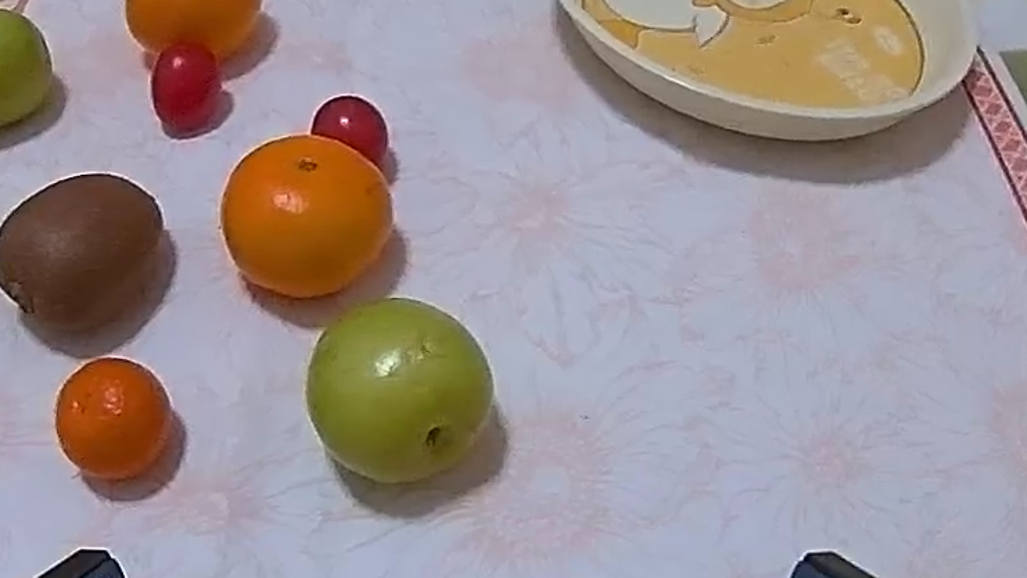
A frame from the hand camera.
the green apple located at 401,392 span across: 2.1 inches
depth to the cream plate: 18.0 inches
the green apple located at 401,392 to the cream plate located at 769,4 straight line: 11.5 inches
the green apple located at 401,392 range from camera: 11.2 inches
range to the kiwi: 12.9 inches
